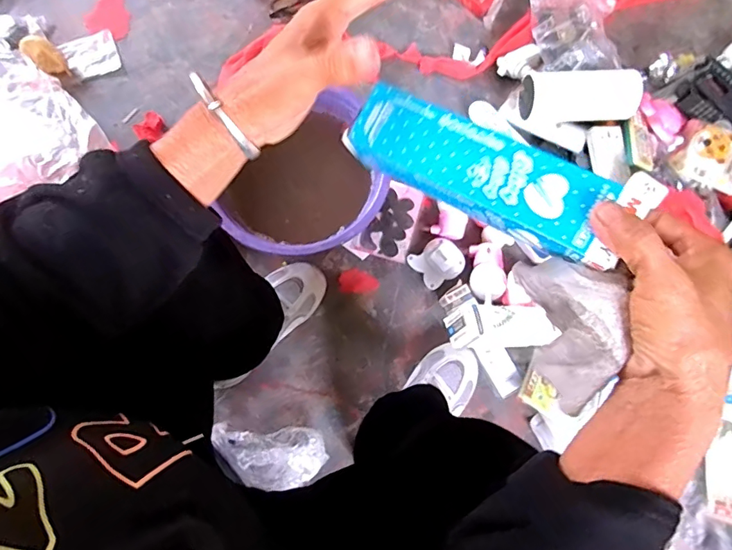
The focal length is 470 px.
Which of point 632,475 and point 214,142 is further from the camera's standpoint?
point 214,142

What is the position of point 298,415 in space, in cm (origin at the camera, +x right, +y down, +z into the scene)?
(-10.9, 22.5, 74.6)

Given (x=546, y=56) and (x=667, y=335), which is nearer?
(x=667, y=335)

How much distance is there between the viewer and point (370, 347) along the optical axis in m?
0.78

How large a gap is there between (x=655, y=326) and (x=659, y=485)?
0.08 meters

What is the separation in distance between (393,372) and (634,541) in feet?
1.76

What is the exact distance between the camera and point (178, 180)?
293mm

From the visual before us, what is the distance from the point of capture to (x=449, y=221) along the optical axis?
786mm

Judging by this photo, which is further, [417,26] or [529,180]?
[417,26]

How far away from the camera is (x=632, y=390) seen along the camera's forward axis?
26.2cm

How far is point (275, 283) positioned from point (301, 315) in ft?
0.22

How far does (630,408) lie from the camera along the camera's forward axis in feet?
0.85

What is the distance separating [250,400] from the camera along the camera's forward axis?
2.467 ft

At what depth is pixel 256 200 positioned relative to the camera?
86.1 cm

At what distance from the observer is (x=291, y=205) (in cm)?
87.2

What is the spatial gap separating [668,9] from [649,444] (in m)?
1.01

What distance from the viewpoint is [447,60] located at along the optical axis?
88.2 cm

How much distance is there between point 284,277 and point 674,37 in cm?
88.2

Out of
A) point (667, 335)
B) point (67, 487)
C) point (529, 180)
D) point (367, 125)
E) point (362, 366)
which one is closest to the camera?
point (67, 487)

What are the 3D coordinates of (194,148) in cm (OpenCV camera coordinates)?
(-10.5, -7.8, 28.5)

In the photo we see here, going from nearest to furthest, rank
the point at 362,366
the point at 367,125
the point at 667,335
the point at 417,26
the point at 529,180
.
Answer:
the point at 667,335, the point at 529,180, the point at 367,125, the point at 362,366, the point at 417,26

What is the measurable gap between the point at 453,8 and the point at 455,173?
77.6 cm

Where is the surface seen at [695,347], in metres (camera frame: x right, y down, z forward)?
(0.163, 0.036, 0.231)
